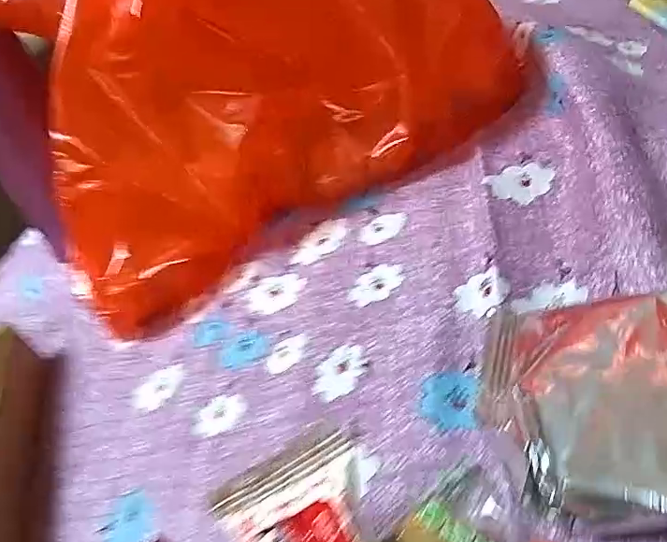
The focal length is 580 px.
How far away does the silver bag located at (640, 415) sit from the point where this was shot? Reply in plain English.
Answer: I'd say 4.4 inches.
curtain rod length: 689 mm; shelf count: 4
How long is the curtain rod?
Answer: 689 mm
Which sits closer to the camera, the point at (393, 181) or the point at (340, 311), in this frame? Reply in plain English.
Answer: Looks like the point at (340, 311).
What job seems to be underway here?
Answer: Possibly bagging or sorting small packets
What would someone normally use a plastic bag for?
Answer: Carrying or holding things
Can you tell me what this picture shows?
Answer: A shiny orange-red plastic bag is above a purple cloth with white and blue flowers, with a few shiny packets lying nearby.
